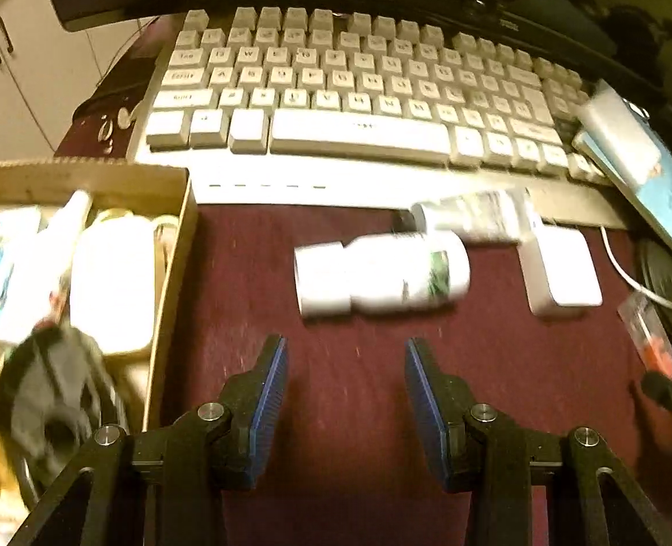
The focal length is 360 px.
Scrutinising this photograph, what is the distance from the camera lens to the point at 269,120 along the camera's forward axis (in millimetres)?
189

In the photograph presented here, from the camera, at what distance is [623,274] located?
20.6 centimetres

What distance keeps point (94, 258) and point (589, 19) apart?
0.379 m

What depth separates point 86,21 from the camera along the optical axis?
174 mm

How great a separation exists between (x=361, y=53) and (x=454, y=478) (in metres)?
0.233

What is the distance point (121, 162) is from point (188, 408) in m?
0.120

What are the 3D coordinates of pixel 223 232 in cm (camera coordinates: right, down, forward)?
(-5.9, -2.1, 18.1)

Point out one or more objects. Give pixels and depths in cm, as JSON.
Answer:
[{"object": "white pill bottle", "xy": [384, 273], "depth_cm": 15.1}, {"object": "cardboard box", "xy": [178, 255], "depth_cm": 14.6}, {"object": "white keyboard", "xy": [349, 104], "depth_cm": 19.0}]

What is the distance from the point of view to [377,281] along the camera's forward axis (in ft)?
0.495

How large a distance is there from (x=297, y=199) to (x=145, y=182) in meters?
0.082

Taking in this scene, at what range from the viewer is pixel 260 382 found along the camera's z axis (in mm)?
93

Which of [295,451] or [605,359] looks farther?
[605,359]

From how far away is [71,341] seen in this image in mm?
102

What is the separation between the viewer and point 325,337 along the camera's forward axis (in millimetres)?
166

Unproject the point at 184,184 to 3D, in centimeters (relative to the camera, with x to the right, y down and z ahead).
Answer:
(-7.2, -4.1, 15.5)

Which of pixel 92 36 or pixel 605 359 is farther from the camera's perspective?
pixel 92 36

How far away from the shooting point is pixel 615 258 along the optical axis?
21.4cm

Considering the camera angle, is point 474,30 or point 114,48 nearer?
point 474,30
